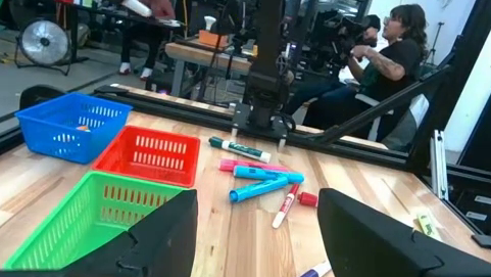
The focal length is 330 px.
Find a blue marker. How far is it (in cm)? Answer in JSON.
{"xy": [241, 194], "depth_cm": 46.4}
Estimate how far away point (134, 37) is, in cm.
356.8
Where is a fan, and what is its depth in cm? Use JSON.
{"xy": [43, 39], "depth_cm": 347.5}
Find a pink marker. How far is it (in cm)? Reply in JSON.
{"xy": [227, 164], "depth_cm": 55.7}
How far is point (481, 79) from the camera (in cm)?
289.3
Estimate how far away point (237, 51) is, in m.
1.945
